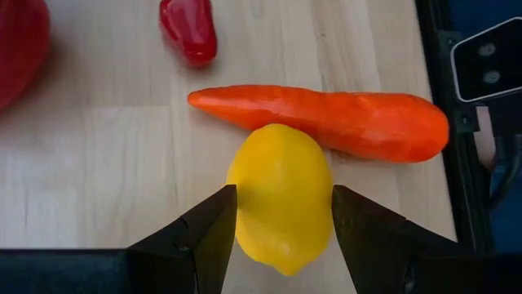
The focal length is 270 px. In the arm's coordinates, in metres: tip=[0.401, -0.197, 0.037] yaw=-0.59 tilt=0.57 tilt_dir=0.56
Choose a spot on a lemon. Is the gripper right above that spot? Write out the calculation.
Lemon: pixel (279, 196)
Spot straight below the gripper: (287, 195)
Gap right in the picture ≈ -0.004 m
Gap up in the picture ≈ 0.000 m
Picture right, in the arm's axes = (cos(yaw), sin(yaw)) = (cos(-0.59), sin(-0.59)) = (0.831, -0.556)
Picture up, in the arm's axes = (-sin(yaw), cos(yaw)) = (0.556, 0.831)
Move = gap right · picture right + gap up · picture up = -0.004 · (0.831, -0.556) + 0.000 · (0.556, 0.831) = (-0.003, 0.002) m
Target = tip + move = (0.401, -0.197) + (-0.003, 0.002) = (0.398, -0.195) m
Length of the move = √((-0.003)² + 0.002²) = 0.004 m
Lined up (within 0.02 m)? 0.004 < 0.02, so yes
